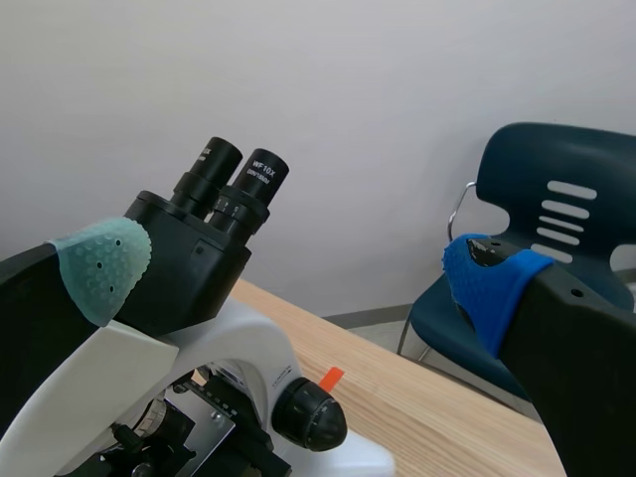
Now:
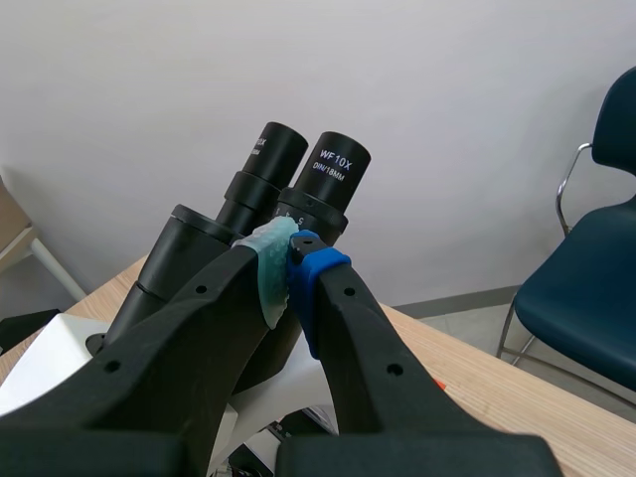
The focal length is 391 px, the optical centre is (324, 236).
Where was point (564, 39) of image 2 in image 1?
[457, 95]
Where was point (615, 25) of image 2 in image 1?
[493, 90]
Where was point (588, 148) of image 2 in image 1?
[473, 186]
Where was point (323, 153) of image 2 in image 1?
[255, 163]
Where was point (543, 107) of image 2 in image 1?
[440, 148]
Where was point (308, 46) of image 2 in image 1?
[241, 70]
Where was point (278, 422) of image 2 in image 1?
[200, 386]
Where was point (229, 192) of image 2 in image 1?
[178, 187]
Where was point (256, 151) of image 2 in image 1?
[202, 158]
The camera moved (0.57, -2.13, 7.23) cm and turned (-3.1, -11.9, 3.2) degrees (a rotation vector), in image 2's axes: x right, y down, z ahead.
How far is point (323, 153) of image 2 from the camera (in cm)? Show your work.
Same point in image 1: (255, 163)
Lens distortion: small
Without the rotation = (255, 163) rotated by (3.1, 11.9, -3.2) degrees = (332, 144)
Parallax in x = 332 − 323 = 9 px, too small to triangulate
Depth ≈ 18.0 cm
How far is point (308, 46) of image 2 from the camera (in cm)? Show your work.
Same point in image 1: (241, 70)
Lens distortion: small
Without the rotation = (241, 70) rotated by (3.1, 11.9, -3.2) degrees = (313, 52)
Parallax in y = 52 − 46 = 6 px, too small to triangulate
Depth ≈ 86.6 cm
